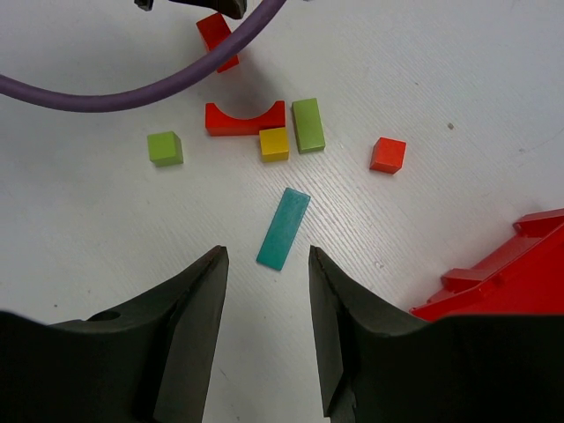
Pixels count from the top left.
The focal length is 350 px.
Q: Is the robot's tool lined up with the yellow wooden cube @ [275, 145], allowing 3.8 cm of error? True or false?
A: False.
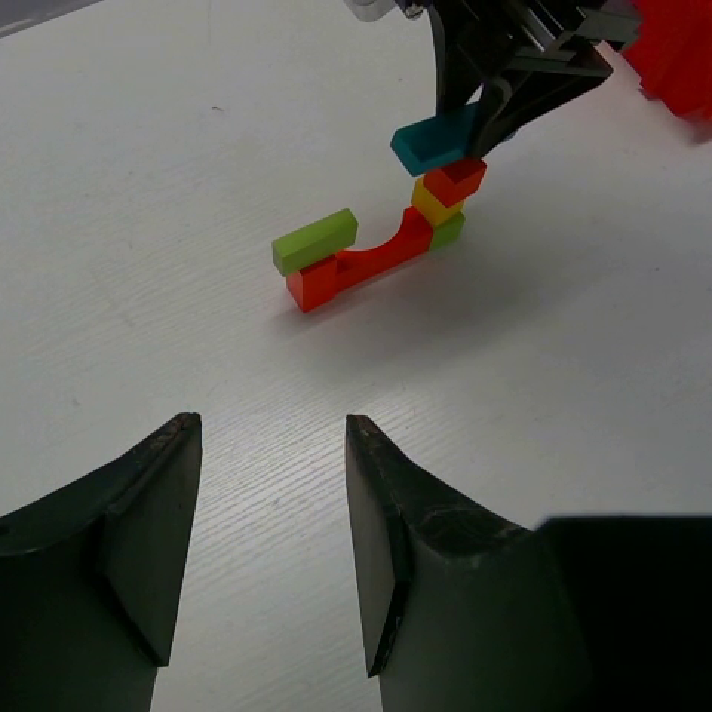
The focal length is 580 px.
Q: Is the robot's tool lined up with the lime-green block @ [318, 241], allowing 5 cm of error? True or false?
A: False.
